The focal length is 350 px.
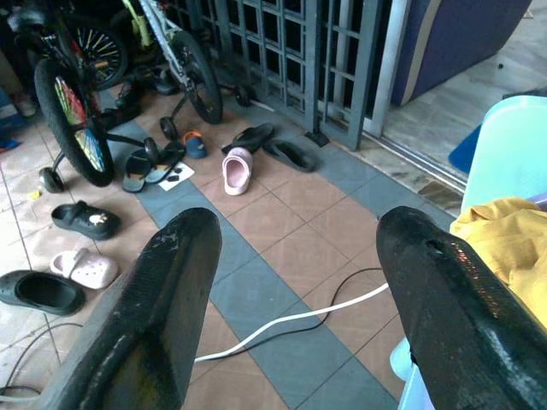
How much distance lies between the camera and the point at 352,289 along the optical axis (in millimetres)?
935

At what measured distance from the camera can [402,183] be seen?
3.816 ft

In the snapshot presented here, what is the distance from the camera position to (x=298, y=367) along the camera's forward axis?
0.82 meters

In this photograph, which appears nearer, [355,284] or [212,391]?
[212,391]

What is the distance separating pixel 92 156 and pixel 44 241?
320 mm

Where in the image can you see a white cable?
[291, 317]

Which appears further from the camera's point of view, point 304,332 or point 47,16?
point 47,16

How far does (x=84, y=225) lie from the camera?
107.7cm

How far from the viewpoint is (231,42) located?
151.9 centimetres

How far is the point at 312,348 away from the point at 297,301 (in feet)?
0.41

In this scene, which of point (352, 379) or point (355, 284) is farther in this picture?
point (355, 284)

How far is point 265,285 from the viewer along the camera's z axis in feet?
3.15

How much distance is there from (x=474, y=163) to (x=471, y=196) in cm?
4.7

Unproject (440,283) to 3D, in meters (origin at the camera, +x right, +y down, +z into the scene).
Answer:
(0.032, 0.016, 0.067)

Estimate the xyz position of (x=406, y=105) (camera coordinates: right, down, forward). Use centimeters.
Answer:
(53.6, -40.2, 142.1)

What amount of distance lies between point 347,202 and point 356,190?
2.35 inches

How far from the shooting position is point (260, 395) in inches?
31.05

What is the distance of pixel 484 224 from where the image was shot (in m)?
0.30
